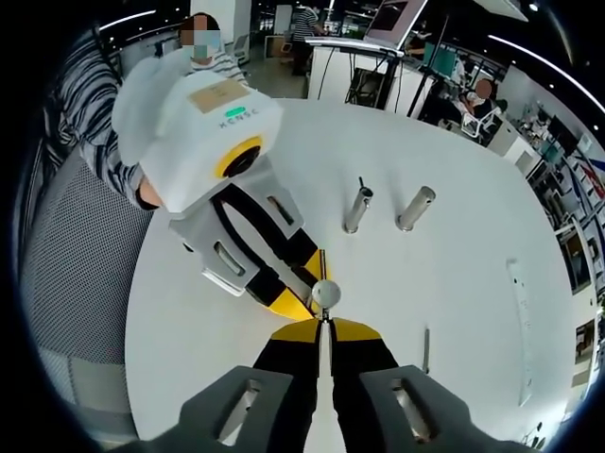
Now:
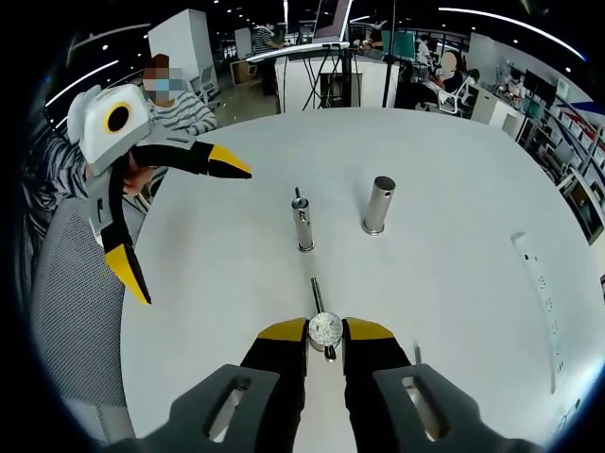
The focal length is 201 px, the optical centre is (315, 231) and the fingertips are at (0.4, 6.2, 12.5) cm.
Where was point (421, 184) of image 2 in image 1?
[445, 199]
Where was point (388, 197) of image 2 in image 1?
[427, 204]
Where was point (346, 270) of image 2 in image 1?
[379, 256]
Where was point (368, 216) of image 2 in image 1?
[403, 215]
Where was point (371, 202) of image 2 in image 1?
[411, 204]
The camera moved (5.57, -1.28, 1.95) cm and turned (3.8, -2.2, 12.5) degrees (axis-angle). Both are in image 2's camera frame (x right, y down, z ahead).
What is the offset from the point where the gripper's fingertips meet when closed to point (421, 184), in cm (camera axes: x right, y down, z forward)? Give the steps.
Same point in image 1: (445, 199)
Lens distortion: too large to triangulate
Depth ≈ 26.1 cm
Right of the camera ≈ 15.6 cm
Down from the camera ≈ -6.9 cm
Offset = (right, down, depth) - fingertips = (15.6, -6.9, 26.1) - (0.4, 6.2, 12.5) = (15.2, -13.1, 13.6) cm
Is that point where the fingertips would close? no
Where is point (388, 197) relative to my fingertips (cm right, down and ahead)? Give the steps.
Same point in image 1: (427, 204)
Lens distortion: too large to triangulate
Depth ≈ 17.2 cm
Right of the camera ≈ 6.6 cm
Down from the camera ≈ -3.0 cm
Offset = (right, down, depth) - fingertips = (6.6, -3.0, 17.2) - (0.4, 6.2, 12.5) = (6.2, -9.2, 4.7) cm
Is that point where the fingertips would close? no
